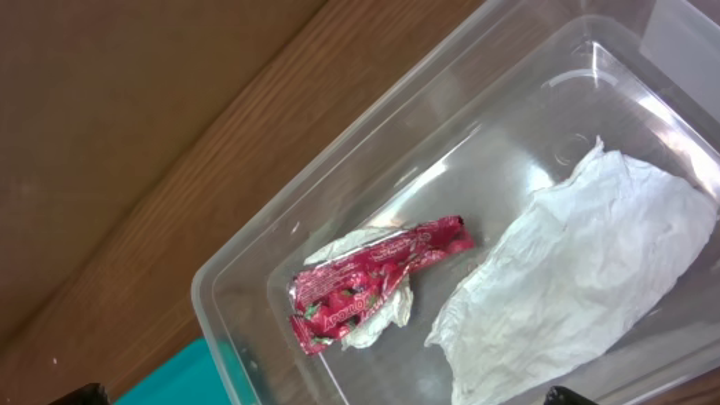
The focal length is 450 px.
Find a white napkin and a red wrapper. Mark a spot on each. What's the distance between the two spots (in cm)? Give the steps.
White napkin: pixel (607, 236), depth ≈ 26.3 cm
Red wrapper: pixel (342, 289), depth ≈ 31.7 cm
Gap in the image plane ≈ 16.0 cm
Depth gap = 31.7 - 26.3 = 5.4 cm
Total distance = √(gap in the image plane² + depth gap²) = √(16.0² + 5.4²) = 16.9 cm
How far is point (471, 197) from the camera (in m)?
0.320
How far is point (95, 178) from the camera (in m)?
0.458
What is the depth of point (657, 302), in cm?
25.8
